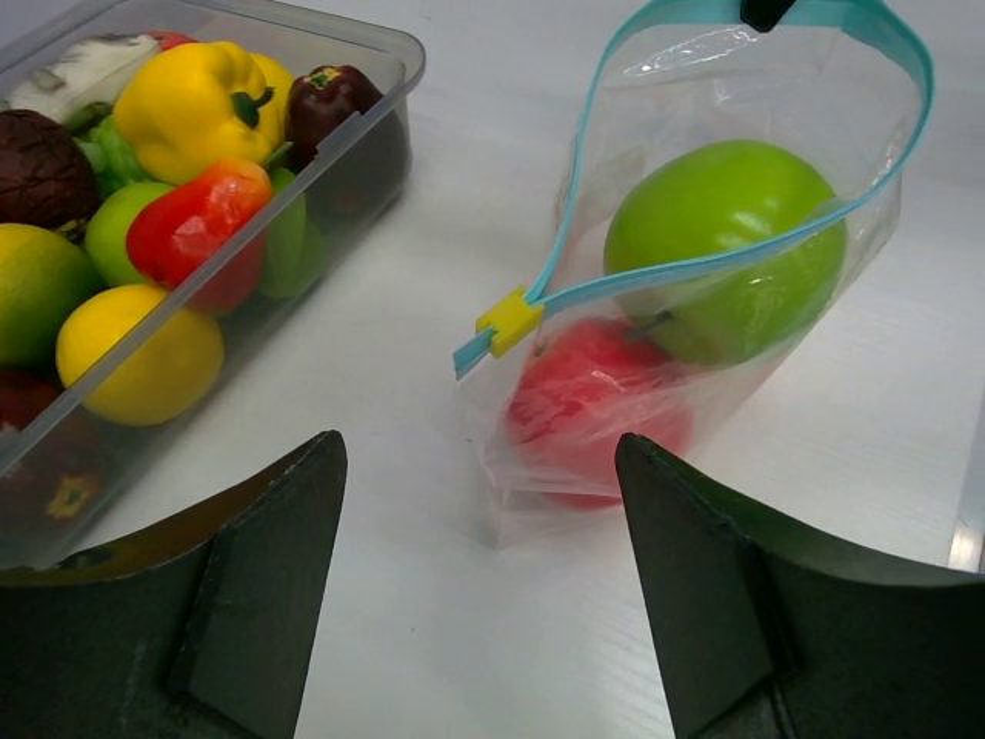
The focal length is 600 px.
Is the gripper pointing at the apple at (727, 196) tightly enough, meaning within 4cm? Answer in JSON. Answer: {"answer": false}
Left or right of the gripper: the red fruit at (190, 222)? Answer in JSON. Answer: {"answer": "left"}
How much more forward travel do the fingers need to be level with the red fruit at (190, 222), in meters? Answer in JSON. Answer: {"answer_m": 0.165}
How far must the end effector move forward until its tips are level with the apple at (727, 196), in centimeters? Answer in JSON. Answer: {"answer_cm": 8.8}
